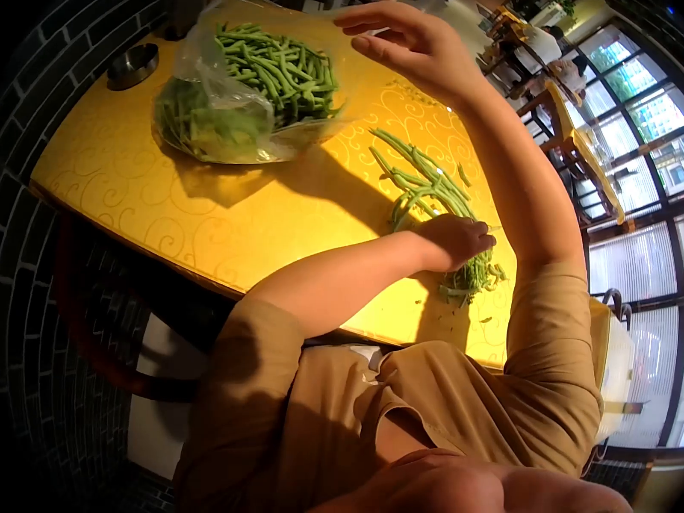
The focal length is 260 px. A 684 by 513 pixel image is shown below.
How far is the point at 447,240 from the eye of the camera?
326 mm

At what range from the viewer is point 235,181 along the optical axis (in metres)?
0.34

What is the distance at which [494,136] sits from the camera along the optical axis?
0.18m

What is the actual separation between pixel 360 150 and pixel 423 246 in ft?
0.66

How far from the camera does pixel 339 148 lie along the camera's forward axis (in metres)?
0.41

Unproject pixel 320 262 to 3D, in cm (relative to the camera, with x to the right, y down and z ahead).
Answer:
(-2.5, 0.6, 30.0)

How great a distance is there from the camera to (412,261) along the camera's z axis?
1.067ft

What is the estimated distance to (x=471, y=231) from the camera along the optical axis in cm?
31.5

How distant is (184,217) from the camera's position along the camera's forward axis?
1.003 ft

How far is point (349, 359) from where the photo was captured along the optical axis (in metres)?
0.28

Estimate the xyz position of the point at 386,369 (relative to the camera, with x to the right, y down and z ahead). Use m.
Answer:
(0.051, 0.132, 0.284)

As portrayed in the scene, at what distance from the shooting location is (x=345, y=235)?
369 millimetres

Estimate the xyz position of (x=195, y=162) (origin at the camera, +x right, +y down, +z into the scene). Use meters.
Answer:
(-0.214, -0.137, 0.322)
